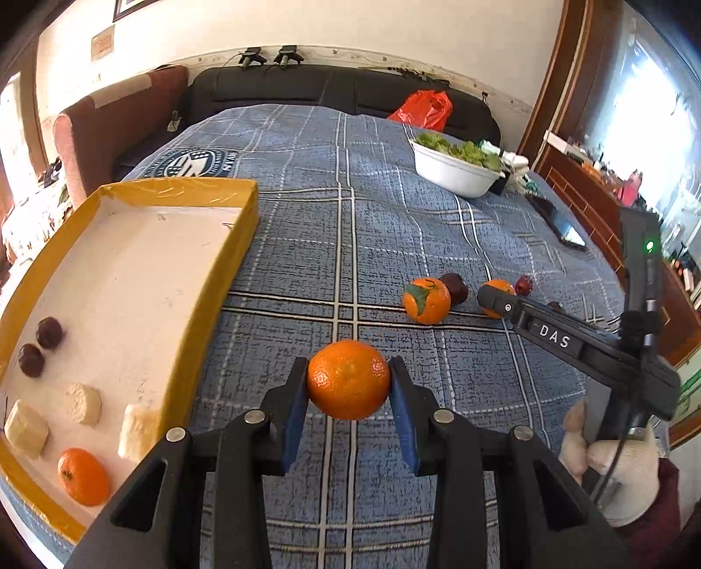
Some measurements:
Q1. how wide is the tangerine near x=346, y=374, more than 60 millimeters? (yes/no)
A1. no

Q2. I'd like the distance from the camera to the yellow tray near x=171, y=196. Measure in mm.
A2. Measured from the camera, the yellow tray near x=171, y=196 is 234 millimeters away.

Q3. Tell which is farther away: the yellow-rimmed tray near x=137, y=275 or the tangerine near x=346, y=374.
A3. Between the tangerine near x=346, y=374 and the yellow-rimmed tray near x=137, y=275, the one that lies farther from the camera is the yellow-rimmed tray.

